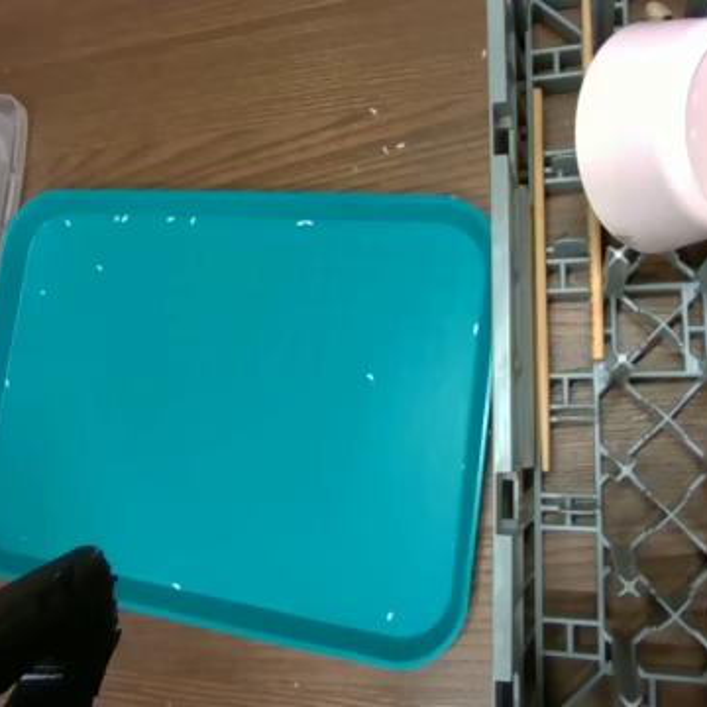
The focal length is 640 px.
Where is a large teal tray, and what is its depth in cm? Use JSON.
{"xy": [230, 405], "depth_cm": 45.8}
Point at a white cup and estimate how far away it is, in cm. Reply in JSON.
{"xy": [684, 108], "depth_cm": 27.8}
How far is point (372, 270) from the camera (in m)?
0.44
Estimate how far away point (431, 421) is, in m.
0.42
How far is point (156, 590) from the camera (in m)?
0.45
